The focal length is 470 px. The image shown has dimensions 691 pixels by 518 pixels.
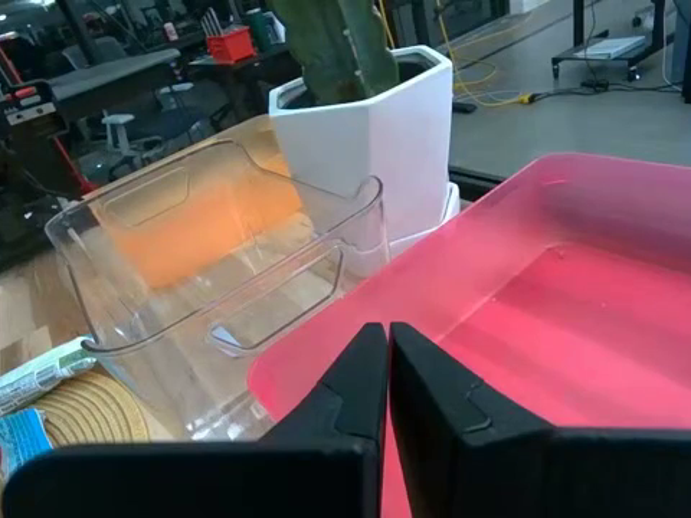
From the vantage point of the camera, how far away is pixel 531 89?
3.15m

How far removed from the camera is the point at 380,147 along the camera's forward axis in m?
0.31

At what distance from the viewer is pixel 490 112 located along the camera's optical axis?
3019mm

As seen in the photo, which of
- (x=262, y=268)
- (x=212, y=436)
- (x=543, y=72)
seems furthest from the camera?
(x=543, y=72)

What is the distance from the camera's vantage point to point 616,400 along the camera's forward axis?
227 millimetres

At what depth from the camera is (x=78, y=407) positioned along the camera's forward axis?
0.33 metres

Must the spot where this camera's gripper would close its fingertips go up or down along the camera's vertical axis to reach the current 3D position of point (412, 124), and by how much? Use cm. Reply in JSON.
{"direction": "up", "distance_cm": 10.8}

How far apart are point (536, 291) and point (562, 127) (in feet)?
8.59

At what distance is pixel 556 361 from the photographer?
256 mm

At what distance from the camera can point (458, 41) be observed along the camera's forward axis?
4.83 m

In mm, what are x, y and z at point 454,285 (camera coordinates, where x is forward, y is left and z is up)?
(283, -66, -16)

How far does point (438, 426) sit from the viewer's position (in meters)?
0.07

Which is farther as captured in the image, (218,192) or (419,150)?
(218,192)

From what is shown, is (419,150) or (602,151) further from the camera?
(602,151)

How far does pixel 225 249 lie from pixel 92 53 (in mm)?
1269

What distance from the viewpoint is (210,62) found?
2.49 metres

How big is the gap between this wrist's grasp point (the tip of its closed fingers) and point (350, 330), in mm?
135

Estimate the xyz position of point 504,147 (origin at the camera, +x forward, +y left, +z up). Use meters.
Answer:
(2.538, -0.864, 0.607)

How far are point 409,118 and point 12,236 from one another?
0.56 metres

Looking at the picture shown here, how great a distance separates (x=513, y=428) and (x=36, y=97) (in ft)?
1.87

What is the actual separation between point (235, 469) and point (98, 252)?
0.46 m

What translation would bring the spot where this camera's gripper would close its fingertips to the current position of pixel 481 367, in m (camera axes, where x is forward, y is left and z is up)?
(0.156, -0.068, -0.043)

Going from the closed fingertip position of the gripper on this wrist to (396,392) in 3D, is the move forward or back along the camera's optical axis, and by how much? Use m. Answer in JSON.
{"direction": "back", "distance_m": 0.024}

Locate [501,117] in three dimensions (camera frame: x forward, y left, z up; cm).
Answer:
(291.9, -97.7, 88.8)

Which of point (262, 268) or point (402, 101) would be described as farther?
point (262, 268)

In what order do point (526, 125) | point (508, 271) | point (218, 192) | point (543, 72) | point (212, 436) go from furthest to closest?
point (543, 72) > point (526, 125) > point (218, 192) > point (508, 271) > point (212, 436)

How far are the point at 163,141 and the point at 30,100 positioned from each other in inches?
123.09
